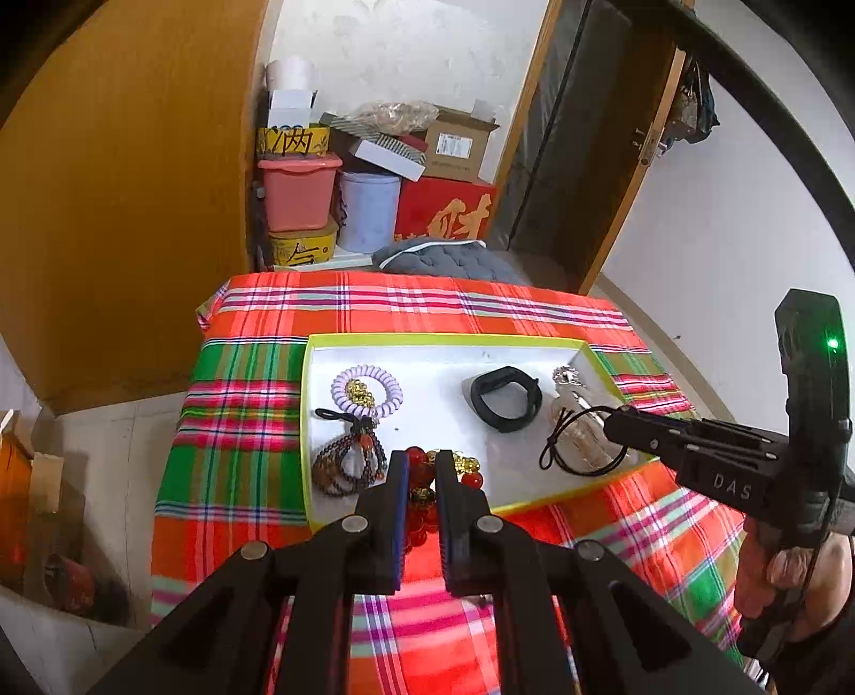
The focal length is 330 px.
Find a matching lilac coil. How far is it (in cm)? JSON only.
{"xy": [342, 401], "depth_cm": 24.1}
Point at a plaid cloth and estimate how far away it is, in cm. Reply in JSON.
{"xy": [230, 488], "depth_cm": 17.8}
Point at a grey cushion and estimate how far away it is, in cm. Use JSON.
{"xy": [422, 254], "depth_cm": 91.2}
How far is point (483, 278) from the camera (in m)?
0.876
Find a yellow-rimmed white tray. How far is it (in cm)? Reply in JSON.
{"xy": [434, 368], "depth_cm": 29.1}
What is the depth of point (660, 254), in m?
1.439
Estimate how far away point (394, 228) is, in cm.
100.8
